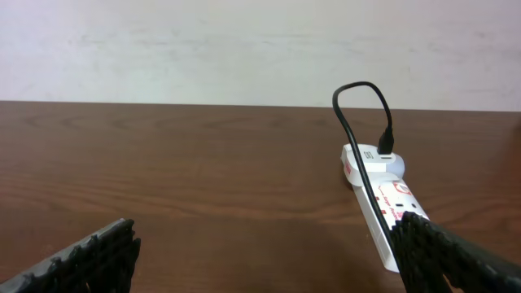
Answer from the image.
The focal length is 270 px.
is the robot hand on the right or left of the white adapter at (375, 159) in this shot? -> Left.
quick one: does the black lead at (386, 142) have to move left or right to line up with the gripper? -> Left.
Picture the gripper moving 40 centimeters forward the way it points: would its fingertips end up short of the black lead at (386, 142)? -> No.
